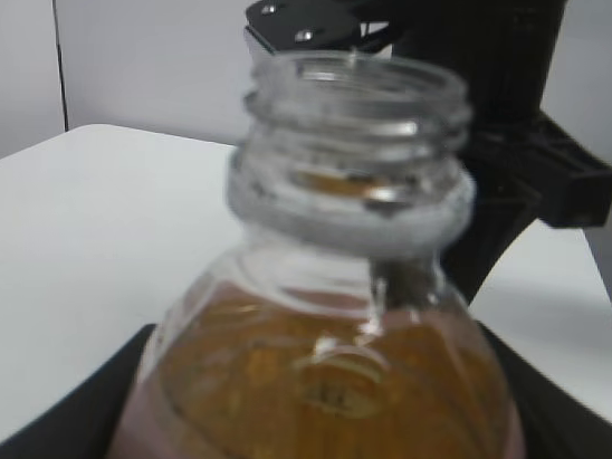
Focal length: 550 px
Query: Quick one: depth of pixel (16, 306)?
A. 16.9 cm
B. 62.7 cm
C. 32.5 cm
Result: C.
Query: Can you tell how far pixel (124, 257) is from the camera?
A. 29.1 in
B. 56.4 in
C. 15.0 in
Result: C.
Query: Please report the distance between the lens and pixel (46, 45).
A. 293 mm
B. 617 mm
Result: B.
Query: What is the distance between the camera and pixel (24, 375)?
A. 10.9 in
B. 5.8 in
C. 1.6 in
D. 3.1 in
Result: A.
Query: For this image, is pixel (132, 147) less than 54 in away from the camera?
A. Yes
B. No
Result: A.
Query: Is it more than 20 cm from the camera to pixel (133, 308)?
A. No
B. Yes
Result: B.
